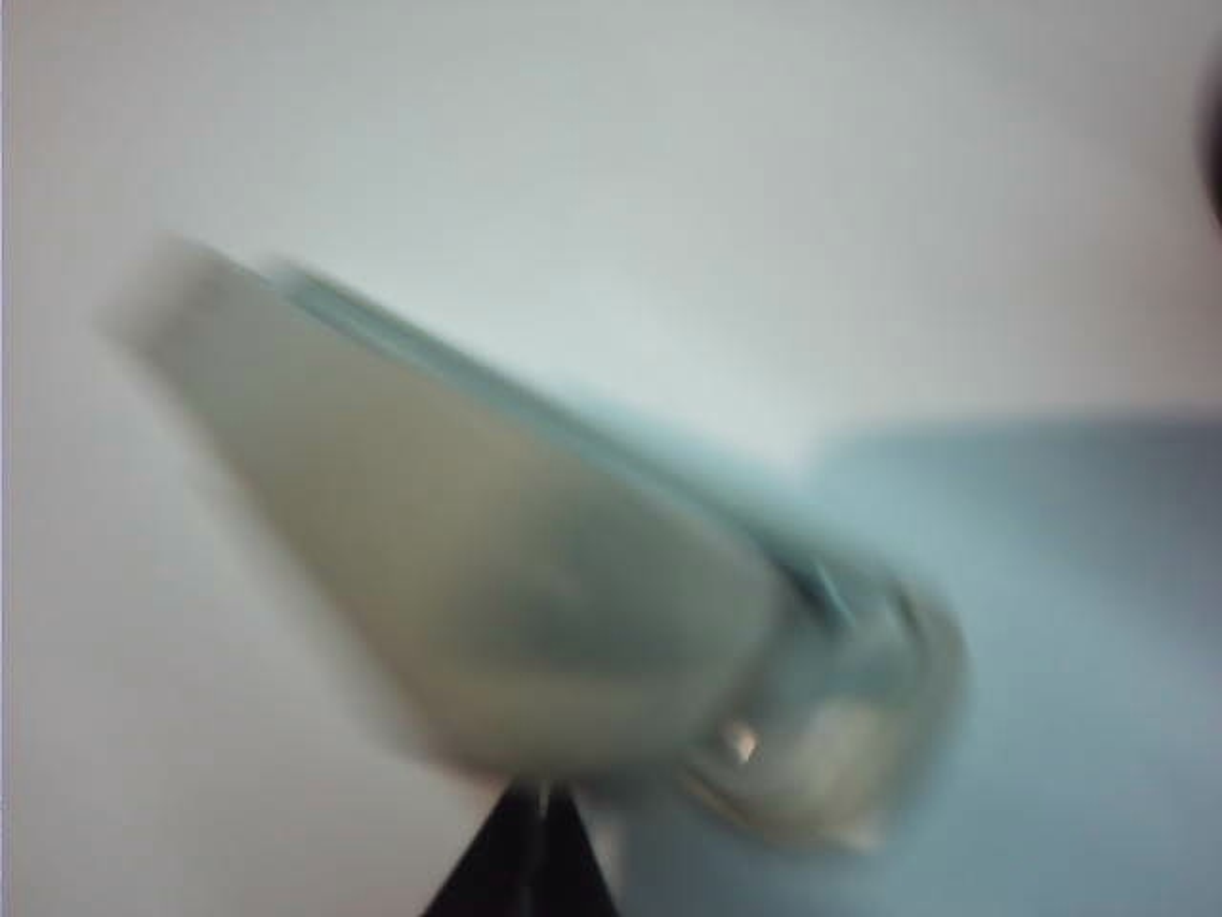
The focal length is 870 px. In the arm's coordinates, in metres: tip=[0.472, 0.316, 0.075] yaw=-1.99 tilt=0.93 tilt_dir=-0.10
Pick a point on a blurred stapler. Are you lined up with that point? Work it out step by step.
Blurred stapler: at (514, 591)
Spot straight below the gripper: (648, 784)
Error right in the image ≈ -0.023 m
Error up in the image ≈ 0.028 m
Image right, in the arm's axes = (cos(yaw), sin(yaw)) = (cos(-1.99), sin(-1.99)) = (-0.407, -0.913)
Image up, in the arm's axes = (-sin(yaw), cos(yaw)) = (0.913, -0.407)
Move = error right · image right + error up · image up = -0.023 · (-0.407, -0.913) + 0.028 · (0.913, -0.407) = (0.035, 0.010) m
New position = tip + move = (0.472, 0.316) + (0.035, 0.010) = (0.507, 0.326) m
Distance to move = √(0.035² + 0.010²) = 0.036 m
Lined up (within 0.02 m)? 0.036 ≥ 0.02, so no
